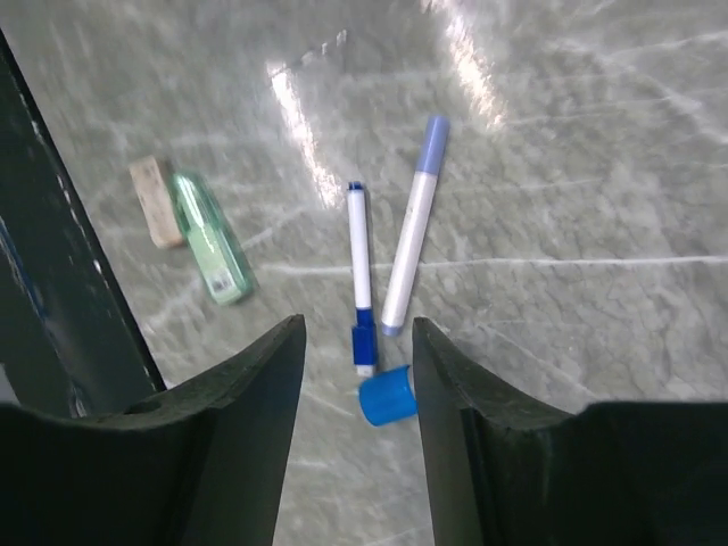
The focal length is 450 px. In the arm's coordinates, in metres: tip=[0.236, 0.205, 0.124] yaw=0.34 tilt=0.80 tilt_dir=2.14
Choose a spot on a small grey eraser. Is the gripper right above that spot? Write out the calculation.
Small grey eraser: pixel (154, 203)
Where the gripper would land: (407, 285)
Gap right in the picture ≈ -0.158 m
Gap up in the picture ≈ 0.047 m
Picture right, in the arm's axes = (cos(yaw), sin(yaw)) = (cos(0.34), sin(0.34)) = (0.943, 0.333)
Picture up, in the arm's axes = (-sin(yaw), cos(yaw)) = (-0.333, 0.943)
Move = gap right × picture right + gap up × picture up = -0.158 × (0.943, 0.333) + 0.047 × (-0.333, 0.943) = (-0.165, -0.008) m
Goal = tip + move = (0.236, 0.205) + (-0.165, -0.008) = (0.071, 0.197) m
Distance to move = √((-0.165)² + (-0.008)²) = 0.165 m
Lined up (within 0.02 m)? 0.165 ≥ 0.02, so no
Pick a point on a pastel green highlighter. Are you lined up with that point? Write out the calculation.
Pastel green highlighter: pixel (212, 238)
Where the gripper would land: (407, 285)
Gap right in the picture ≈ -0.118 m
Gap up in the picture ≈ 0.026 m
Picture right, in the arm's axes = (cos(yaw), sin(yaw)) = (cos(0.34), sin(0.34)) = (0.943, 0.333)
Picture up, in the arm's axes = (-sin(yaw), cos(yaw)) = (-0.333, 0.943)
Move = gap right × picture right + gap up × picture up = -0.118 × (0.943, 0.333) + 0.026 × (-0.333, 0.943) = (-0.120, -0.015) m
Goal = tip + move = (0.236, 0.205) + (-0.120, -0.015) = (0.116, 0.190) m
Distance to move = √((-0.120)² + (-0.015)²) = 0.121 m
Lined up (within 0.02 m)? 0.121 ≥ 0.02, so no
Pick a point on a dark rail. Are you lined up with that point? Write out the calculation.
Dark rail: pixel (58, 283)
Where the gripper would land: (407, 285)
Gap right in the picture ≈ -0.249 m
Gap up in the picture ≈ -0.007 m
Picture right, in the arm's axes = (cos(yaw), sin(yaw)) = (cos(0.34), sin(0.34)) = (0.943, 0.333)
Picture up, in the arm's axes = (-sin(yaw), cos(yaw)) = (-0.333, 0.943)
Move = gap right × picture right + gap up × picture up = -0.249 × (0.943, 0.333) + (-0.007) × (-0.333, 0.943) = (-0.232, -0.090) m
Goal = tip + move = (0.236, 0.205) + (-0.232, -0.090) = (0.004, 0.115) m
Distance to move = √((-0.232)² + (-0.090)²) = 0.249 m
Lined up (within 0.02 m)? 0.249 ≥ 0.02, so no
